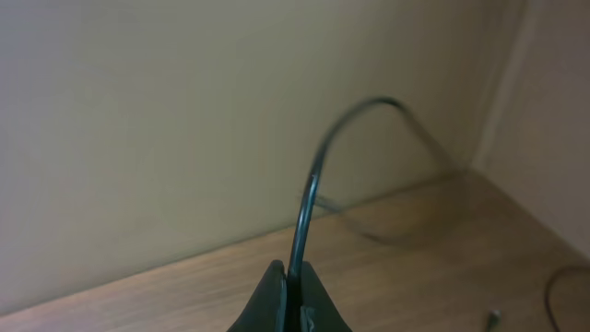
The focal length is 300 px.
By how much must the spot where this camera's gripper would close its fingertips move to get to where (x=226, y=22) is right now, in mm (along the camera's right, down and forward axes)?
(-80, -209, 269)

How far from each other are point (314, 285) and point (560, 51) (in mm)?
553

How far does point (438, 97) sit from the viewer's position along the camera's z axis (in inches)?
20.87

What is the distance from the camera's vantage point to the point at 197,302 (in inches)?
20.17

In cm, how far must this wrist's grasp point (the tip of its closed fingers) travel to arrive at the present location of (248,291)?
46.6

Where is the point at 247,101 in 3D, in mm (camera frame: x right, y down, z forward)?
(-65, -92, 434)

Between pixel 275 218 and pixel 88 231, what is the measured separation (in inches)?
12.80

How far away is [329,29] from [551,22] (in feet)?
1.06

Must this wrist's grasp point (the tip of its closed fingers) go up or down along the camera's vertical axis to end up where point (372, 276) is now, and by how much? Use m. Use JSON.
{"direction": "down", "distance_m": 0.155}

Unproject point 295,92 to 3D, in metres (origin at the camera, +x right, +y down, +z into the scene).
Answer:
(0.005, -0.108, 0.447)

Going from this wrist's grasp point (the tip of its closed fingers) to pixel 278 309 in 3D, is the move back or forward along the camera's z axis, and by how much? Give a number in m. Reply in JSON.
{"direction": "back", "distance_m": 0.031}

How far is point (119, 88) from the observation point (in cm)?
37.4

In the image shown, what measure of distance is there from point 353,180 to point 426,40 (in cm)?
27.8

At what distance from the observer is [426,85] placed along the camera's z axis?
1.660 feet

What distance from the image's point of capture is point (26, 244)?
0.47 m

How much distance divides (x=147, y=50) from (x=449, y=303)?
0.56m

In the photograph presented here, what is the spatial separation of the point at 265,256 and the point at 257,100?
0.30 meters

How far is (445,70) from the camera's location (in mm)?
498

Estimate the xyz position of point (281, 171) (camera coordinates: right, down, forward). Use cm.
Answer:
(-1.9, 1.2, 53.5)

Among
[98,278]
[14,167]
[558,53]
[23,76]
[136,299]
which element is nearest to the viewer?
[23,76]

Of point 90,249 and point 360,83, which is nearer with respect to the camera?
point 360,83

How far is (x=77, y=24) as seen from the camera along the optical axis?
323 millimetres

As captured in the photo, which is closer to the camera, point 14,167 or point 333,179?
point 14,167

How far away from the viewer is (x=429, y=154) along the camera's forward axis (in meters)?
0.61

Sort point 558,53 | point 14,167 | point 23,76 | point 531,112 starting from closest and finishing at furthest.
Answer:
point 23,76 < point 14,167 < point 558,53 < point 531,112

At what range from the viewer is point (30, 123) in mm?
369

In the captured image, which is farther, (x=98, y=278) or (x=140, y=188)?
(x=98, y=278)
